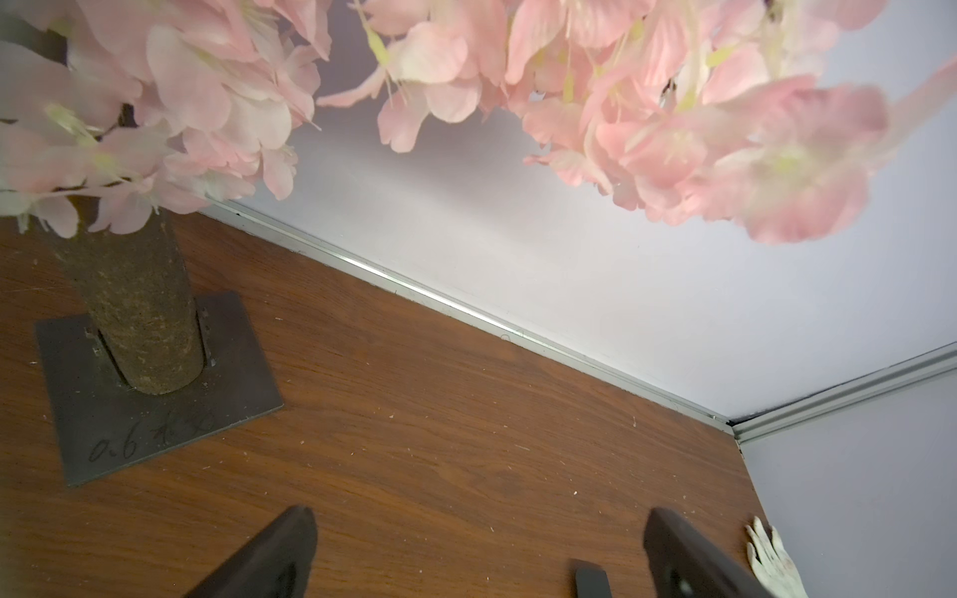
the dark square metal plate at (117, 426) left or right of hand:
left
end effector tip to the tree trunk at (124, 270) distance (mm):
224
sensor-to-dark square metal plate at (117, 426) distance (mm):
266
